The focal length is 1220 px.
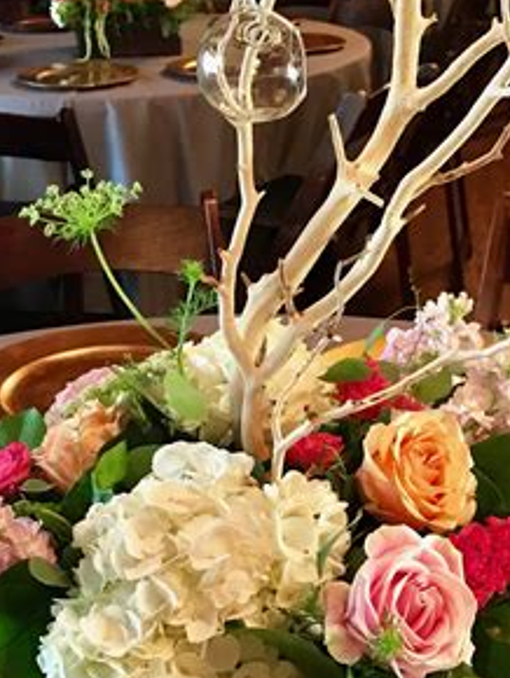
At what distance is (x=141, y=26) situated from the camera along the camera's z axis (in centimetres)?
356

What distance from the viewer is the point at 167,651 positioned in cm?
66

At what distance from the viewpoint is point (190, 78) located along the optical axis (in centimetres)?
327

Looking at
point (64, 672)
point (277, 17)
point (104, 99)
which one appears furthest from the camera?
point (104, 99)

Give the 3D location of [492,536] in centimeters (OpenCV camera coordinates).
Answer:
(14, 12, 73)

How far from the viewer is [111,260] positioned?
6.17 ft

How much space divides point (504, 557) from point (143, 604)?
0.22 meters

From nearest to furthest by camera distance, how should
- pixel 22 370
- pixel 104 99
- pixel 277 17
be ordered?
pixel 277 17 < pixel 22 370 < pixel 104 99

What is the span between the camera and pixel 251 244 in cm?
307

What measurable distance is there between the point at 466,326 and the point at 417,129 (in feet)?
7.15

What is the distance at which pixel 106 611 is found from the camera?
67cm

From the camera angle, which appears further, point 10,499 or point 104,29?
point 104,29

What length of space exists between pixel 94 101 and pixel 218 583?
2583 mm

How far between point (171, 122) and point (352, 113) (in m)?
0.74

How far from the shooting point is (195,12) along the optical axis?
12.5 ft

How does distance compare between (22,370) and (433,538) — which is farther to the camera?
(22,370)

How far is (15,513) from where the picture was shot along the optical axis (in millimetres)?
763

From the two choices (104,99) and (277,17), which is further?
(104,99)

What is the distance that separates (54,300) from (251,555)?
8.83 feet

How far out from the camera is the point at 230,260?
0.76m

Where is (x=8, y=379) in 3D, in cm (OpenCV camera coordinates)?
(-29, 5, 146)

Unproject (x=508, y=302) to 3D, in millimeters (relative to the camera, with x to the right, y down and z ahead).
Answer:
(811, -115, 3844)

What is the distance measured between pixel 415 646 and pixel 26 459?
0.29 m
